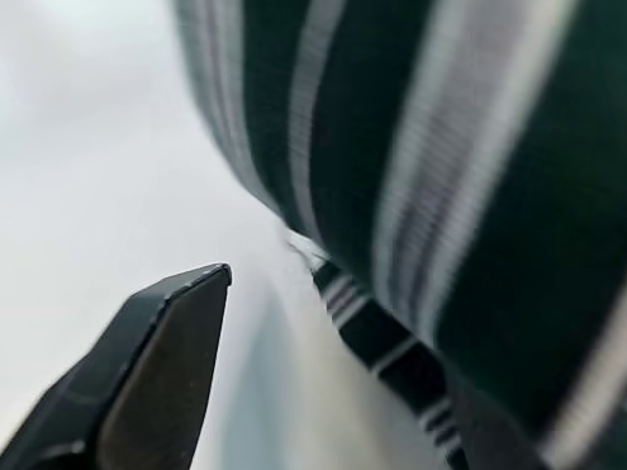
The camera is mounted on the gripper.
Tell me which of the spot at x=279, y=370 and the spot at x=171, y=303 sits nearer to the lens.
spot at x=171, y=303
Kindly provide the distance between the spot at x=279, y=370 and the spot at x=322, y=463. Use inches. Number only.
1.1
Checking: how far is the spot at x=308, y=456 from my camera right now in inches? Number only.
3.7
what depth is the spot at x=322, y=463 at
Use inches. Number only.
3.7
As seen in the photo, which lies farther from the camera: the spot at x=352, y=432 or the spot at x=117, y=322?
spot at x=352, y=432
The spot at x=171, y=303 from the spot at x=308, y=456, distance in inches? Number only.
2.3
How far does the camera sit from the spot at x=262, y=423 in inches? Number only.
4.0
